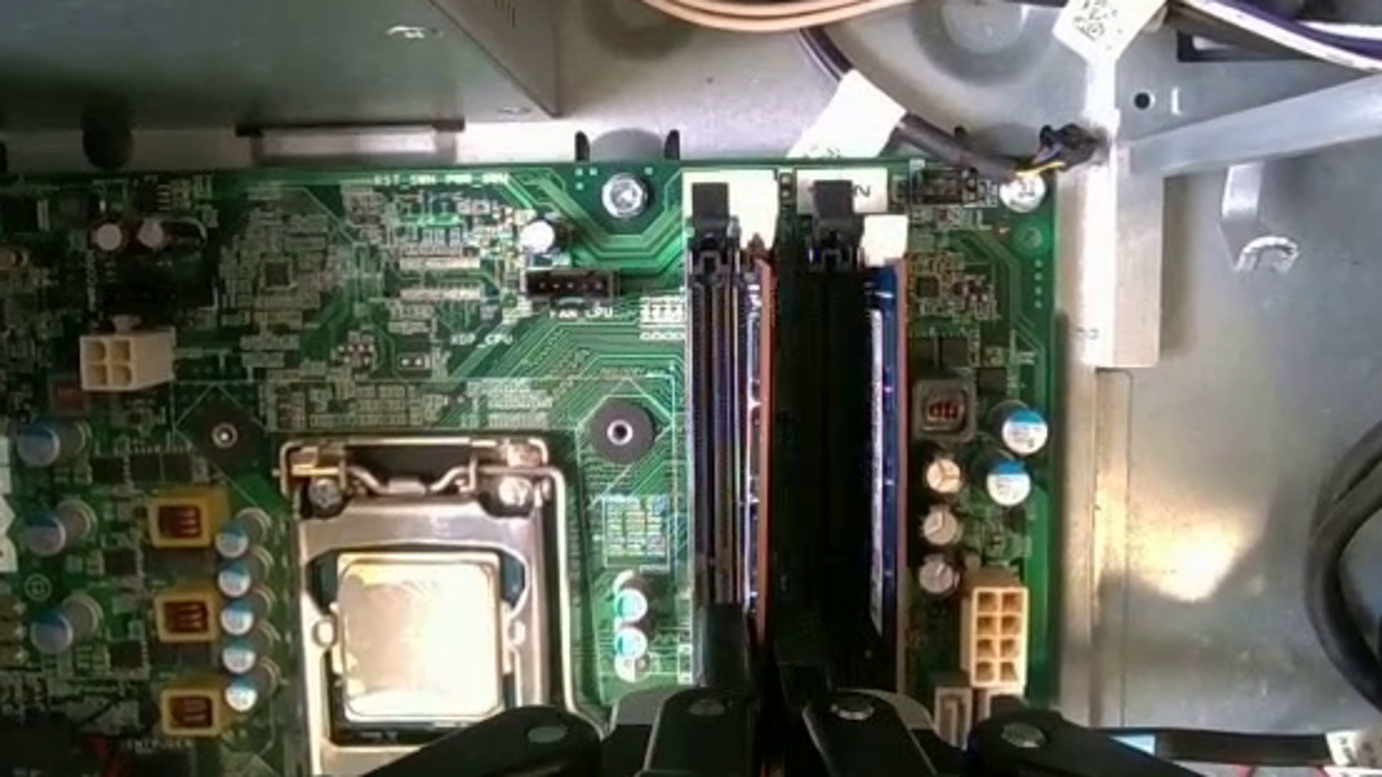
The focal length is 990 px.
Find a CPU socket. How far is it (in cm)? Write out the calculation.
Position in the image: (426, 533)
Edge pixels: (301, 612), (547, 588)
Apparent size = sqrt((547 - 301)^2 + (612 - 588)^2) = 247 px
Physical size: about 4.6 cm
Distance from the camera = focal length * physical size / apparent size = 990 * 4.6 / 247 = 18.4 cm
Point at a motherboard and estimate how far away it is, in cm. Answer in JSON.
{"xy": [288, 475], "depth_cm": 18.1}
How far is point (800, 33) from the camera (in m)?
0.184
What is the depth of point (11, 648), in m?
0.190
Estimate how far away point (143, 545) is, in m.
0.187
